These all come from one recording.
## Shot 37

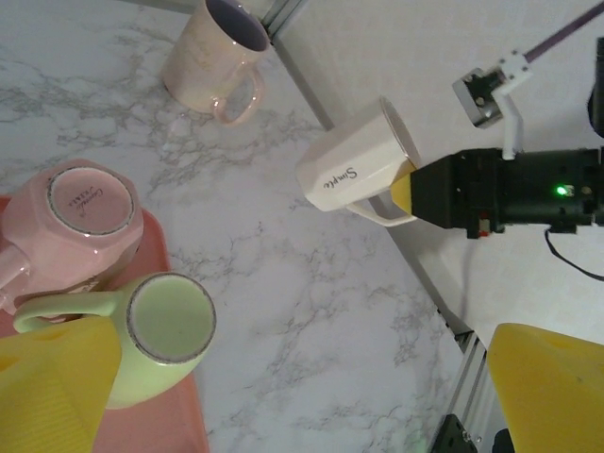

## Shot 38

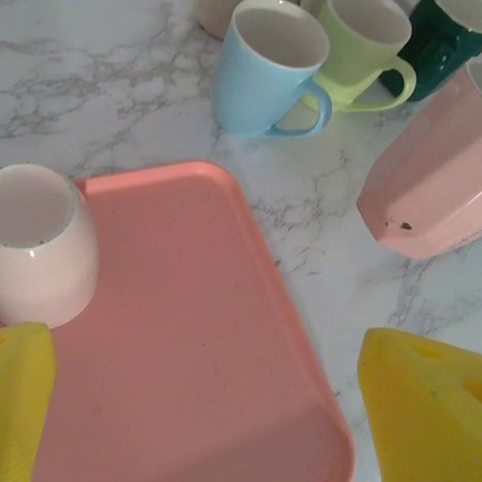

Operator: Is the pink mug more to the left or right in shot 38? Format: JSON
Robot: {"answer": "right"}
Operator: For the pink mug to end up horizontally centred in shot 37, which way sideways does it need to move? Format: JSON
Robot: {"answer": "right"}
